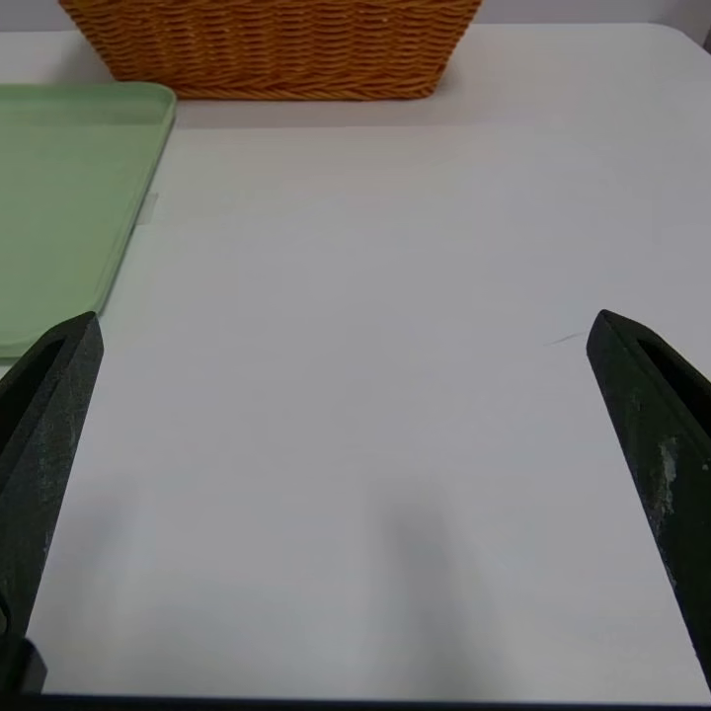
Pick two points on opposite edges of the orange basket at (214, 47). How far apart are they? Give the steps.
Physical span ≈ 23.2 cm
Edge pixels: (96, 49), (452, 49)
Span in pixels = 452 − 96 = 356 px
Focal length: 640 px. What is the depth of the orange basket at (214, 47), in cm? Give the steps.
Depth = focal length × physical span / span in pixels = 640 × 23.2 / 356 = 41.7 cm
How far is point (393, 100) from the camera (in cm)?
44.3
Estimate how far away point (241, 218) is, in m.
0.340
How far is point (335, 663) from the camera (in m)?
0.176
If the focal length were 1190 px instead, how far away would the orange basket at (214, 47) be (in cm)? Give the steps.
Depth = focal length × physical span / span in pixels = 1190 × 23.2 / 356 = 77.6 cm
